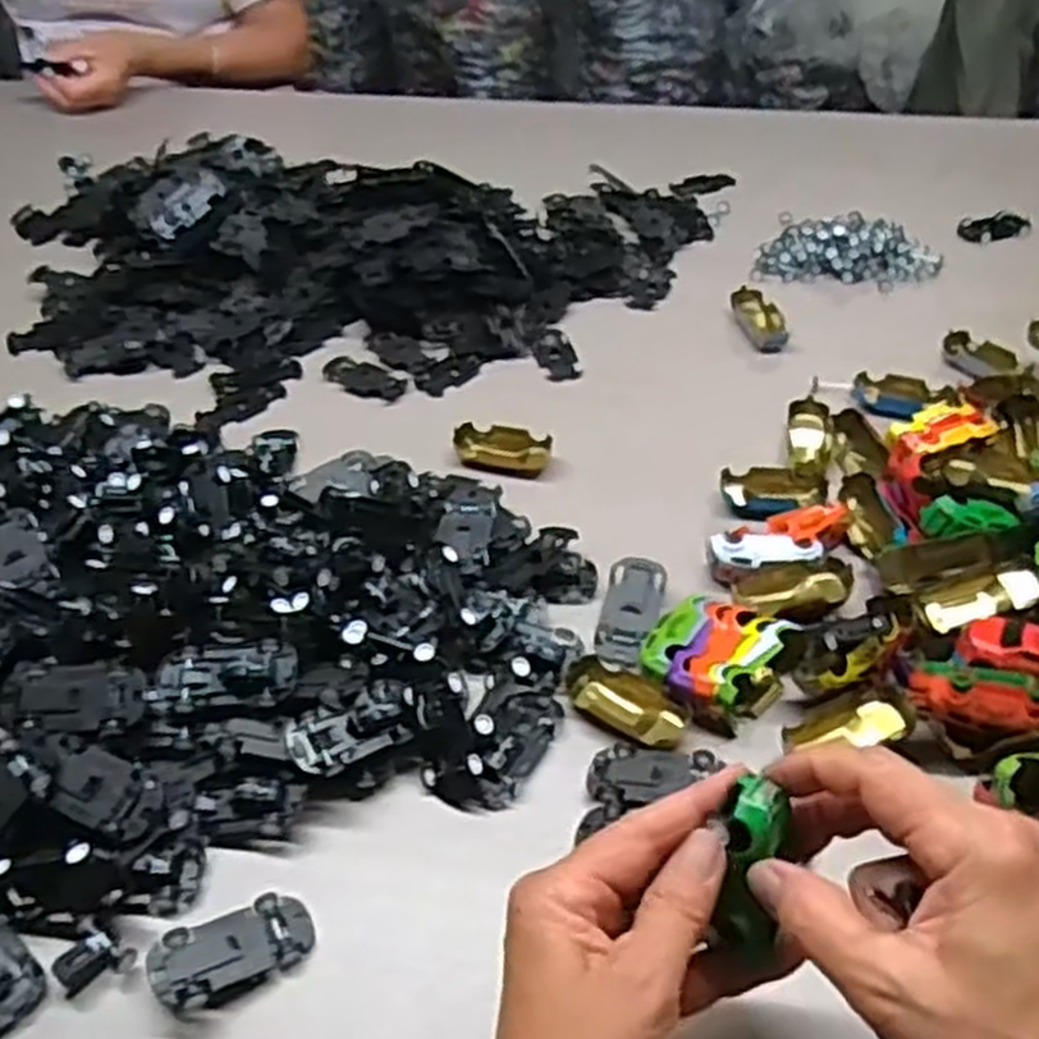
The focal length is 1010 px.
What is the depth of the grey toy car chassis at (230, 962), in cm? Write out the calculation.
Endpoints: (150, 986), (313, 922)
Physical size ≈ 7.2 cm
Size in the image = sqrt((313 - 150)^2 + (986 - 922)^2) = 175 px
Distance = focal length * physical size / size in the image = 1010 * 7.2 / 175 = 41.6 cm
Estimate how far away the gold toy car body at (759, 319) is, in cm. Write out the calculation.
Endpoints: (736, 289), (781, 351)
Physical size ≈ 5.8 cm
Size in the image = sqrt((781 - 736)^2 + (351 - 289)^2) = 77 px
Distance = focal length * physical size / size in the image = 1010 * 5.8 / 77 = 76.1 cm
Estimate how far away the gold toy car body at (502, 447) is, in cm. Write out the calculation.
Endpoints: (452, 440), (551, 458)
Physical size ≈ 6.5 cm
Size in the image = sqrt((551 - 452)^2 + (458 - 440)^2) = 101 px
Distance = focal length * physical size / size in the image = 1010 * 6.5 / 101 = 65.0 cm
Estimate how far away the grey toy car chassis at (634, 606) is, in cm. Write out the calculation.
Endpoints: (644, 558), (617, 665)
Physical size ≈ 6.0 cm
Size in the image = sqrt((644 - 617)^2 + (665 - 558)^2) = 110 px
Distance = focal length * physical size / size in the image = 1010 * 6.0 / 110 = 55.1 cm
